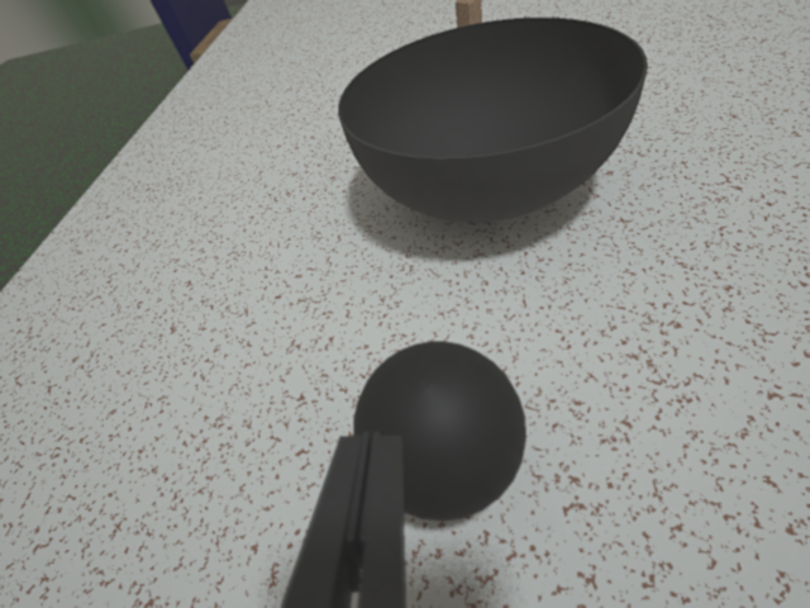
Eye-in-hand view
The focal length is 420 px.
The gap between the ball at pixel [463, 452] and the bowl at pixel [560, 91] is 7.2 centimeters.
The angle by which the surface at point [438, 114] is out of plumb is 39°.
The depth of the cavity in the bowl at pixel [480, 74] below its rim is 6.5 centimeters.
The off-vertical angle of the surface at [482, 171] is 2°.
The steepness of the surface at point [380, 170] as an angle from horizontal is 83°.
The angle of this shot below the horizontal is 48°.
